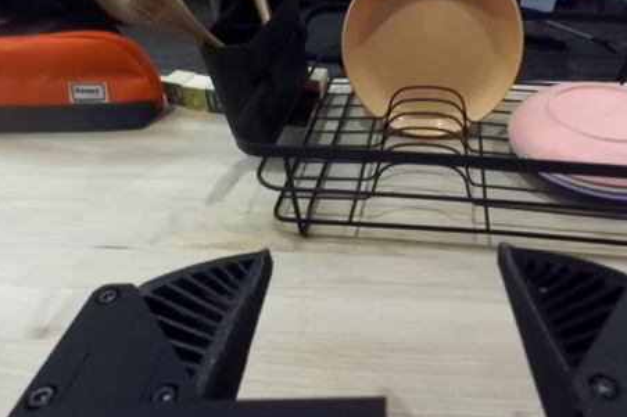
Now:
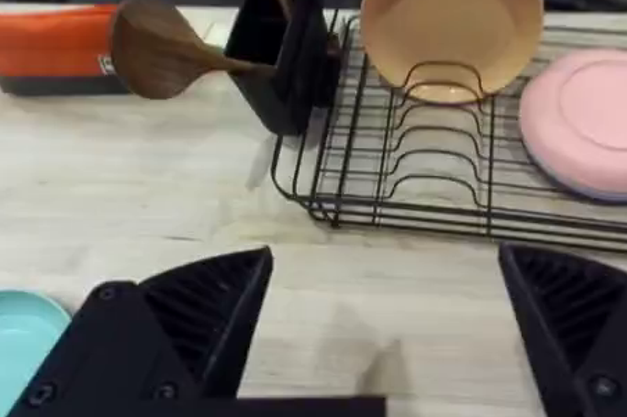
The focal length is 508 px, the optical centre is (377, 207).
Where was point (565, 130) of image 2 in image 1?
[560, 129]
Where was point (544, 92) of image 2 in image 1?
[532, 106]
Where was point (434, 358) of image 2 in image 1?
[430, 369]
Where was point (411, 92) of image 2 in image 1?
[393, 123]
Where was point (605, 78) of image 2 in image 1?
[592, 95]
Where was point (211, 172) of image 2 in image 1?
[166, 190]
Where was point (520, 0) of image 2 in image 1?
[499, 22]
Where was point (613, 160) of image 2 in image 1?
[618, 149]
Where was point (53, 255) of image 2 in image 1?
out of view
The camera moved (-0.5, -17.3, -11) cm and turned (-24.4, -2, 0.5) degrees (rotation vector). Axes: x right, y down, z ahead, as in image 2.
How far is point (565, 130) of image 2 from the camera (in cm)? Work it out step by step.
Same point in image 1: (560, 129)
Lens distortion: small
Without the rotation = (560, 129) rotated by (24.4, 2, -0.5) degrees = (614, -130)
Disparity in y = -130 - 130 = -260 px
Pixels from centre = -130 - 207 = -337 px
Depth = (focal length * move down - pixels from centre * move ahead) / disparity = (508 * (-17.3) - (-337) * (-11)) / (-260) = (-8788.4 - 3707) / (-260) = -12495.4 / (-260) = 48.1 cm
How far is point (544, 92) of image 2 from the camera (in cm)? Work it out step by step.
Same point in image 1: (532, 106)
Lens distortion: small
Without the rotation = (532, 106) rotated by (24.4, 2, -0.5) degrees = (585, -163)
Disparity in y = -163 - 92 = -255 px
Pixels from centre = -163 - 207 = -370 px
Depth = (focal length * move down - pixels from centre * move ahead) / disparity = (508 * (-17.3) - (-370) * (-11)) / (-255) = (-8788.4 - 4070) / (-255) = -12858.4 / (-255) = 50.4 cm
